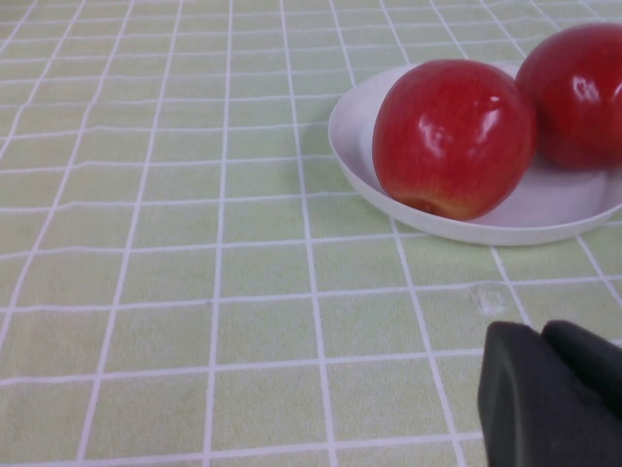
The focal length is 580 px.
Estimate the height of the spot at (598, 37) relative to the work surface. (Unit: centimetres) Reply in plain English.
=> It's 8.0 cm up.
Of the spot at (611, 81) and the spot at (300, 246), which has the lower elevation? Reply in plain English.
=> The spot at (300, 246) is lower.
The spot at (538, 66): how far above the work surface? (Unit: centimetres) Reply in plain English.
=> It's 6.3 cm up.
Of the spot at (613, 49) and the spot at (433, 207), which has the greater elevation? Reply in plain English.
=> It's the spot at (613, 49).
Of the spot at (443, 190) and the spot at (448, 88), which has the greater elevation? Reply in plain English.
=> It's the spot at (448, 88).
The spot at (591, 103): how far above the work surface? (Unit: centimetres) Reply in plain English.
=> Its height is 5.9 cm.
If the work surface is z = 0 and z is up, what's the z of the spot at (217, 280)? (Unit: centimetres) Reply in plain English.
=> Its height is 0.0 cm.
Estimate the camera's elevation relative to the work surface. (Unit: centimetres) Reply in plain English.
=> It's 21.4 cm up.
